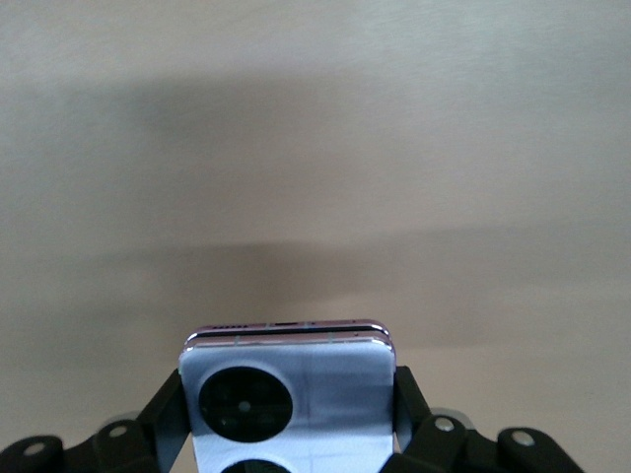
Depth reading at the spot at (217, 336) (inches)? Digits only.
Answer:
5.1
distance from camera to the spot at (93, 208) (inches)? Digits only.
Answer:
8.9
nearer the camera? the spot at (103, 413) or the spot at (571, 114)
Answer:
spot at (571, 114)
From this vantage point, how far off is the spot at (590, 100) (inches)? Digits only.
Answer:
7.9
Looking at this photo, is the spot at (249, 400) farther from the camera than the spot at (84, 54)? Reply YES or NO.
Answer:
NO
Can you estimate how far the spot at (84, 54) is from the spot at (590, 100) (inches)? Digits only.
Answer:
10.4
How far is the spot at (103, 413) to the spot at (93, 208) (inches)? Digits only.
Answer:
6.8
